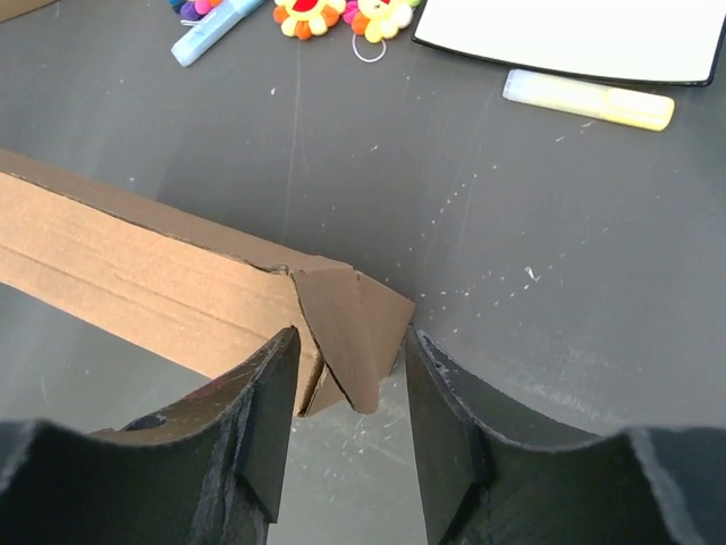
Operator: Horizontally, relative to the box @ (195,290), is the yellow marker @ (624,107) left or right in the picture?
Robot: Right.
Operator: If the robot picked up the yellow marker @ (624,107), which horizontal direction would it need to carry it to reach the blue marker @ (187,56)?
Robot: Left.
Operator: In the frame, is the blue marker @ (187,56) to the right or to the left of the orange-and-yellow flower toy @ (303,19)?
Robot: Left.
Operator: To get to the box @ (195,290), does the orange-and-yellow flower toy need to travel up or down in the frame?
Robot: Down.
Operator: With a forward move of 20 mm, do the fingertips end up beyond where they'd be level with the box @ (195,290)?
Robot: No.
Operator: Assuming the yellow marker @ (624,107) stays put, should the box @ (195,290) be carried down or up in the picture to reach it?
Robot: Up.
Operator: Answer farther or closer: relative to the camera, which way must the yellow marker @ (624,107) move to reach the box @ (195,290)?
Robot: Closer.
